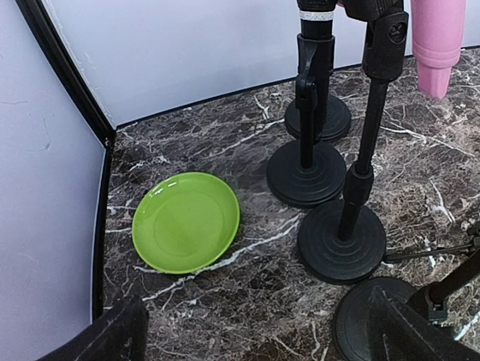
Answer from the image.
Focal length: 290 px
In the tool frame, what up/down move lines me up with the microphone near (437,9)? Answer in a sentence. The up/down offset of the microphone near (437,9) from the tool axis, in the end effector's frame, is 10.8 cm up.
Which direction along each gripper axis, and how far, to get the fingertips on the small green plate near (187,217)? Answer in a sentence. Measured from the fingertips in gripper coordinates, the small green plate near (187,217) lies 8.8 cm to the left, 14.2 cm down and 25.3 cm forward.
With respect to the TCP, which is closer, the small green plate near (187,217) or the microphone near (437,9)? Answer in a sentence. Between the small green plate and the microphone near (437,9), my fingertips are closest to the microphone.
